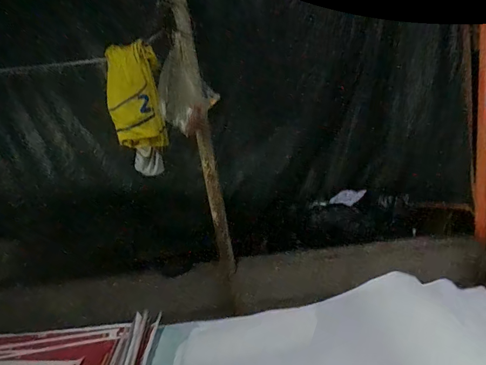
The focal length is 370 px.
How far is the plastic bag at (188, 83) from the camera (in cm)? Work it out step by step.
Edge pixels: (175, 32), (188, 136)
Physical size: about 39.2 cm
Size in pixels = sqrt((188 - 175)^2 + (136 - 32)^2) = 105 px
Distance from the camera = focal length * physical size / size in pixels = 370 * 39.2 / 105 = 138.1 cm
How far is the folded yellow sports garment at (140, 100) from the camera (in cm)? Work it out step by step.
Edge pixels: (133, 41), (146, 147)
Physical size: about 40.0 cm
Size in pixels = sqrt((146 - 133)^2 + (147 - 41)^2) = 107 px
Distance from the camera = focal length * physical size / size in pixels = 370 * 40.0 / 107 = 138.3 cm
